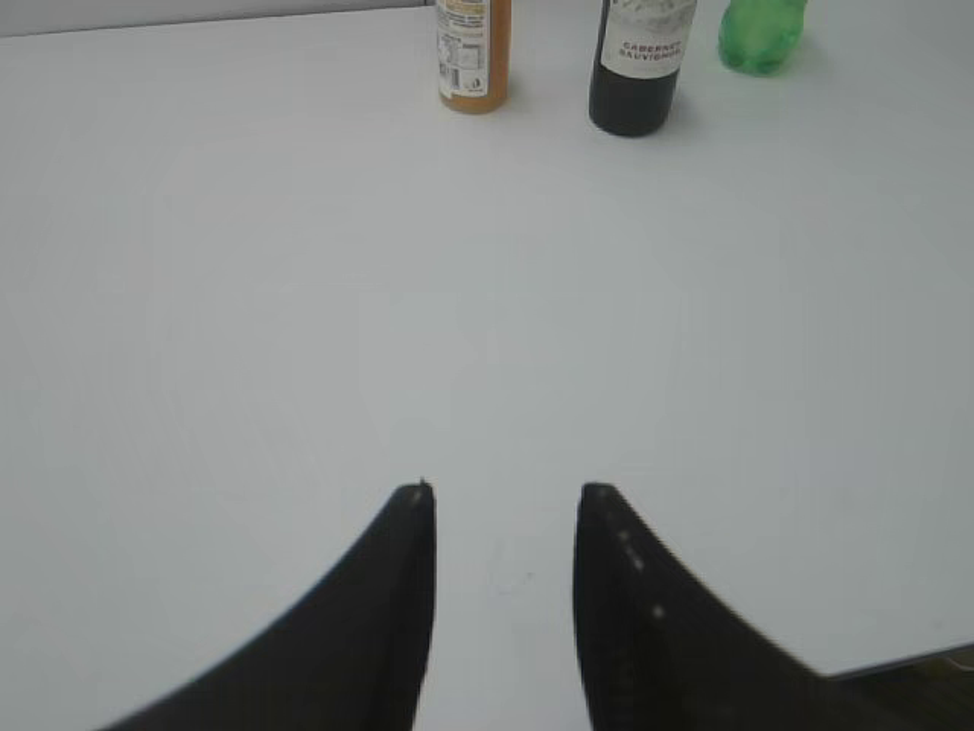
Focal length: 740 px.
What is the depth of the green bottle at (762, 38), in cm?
53.4
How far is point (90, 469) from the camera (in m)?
0.334
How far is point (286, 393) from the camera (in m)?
0.368
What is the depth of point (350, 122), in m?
0.512
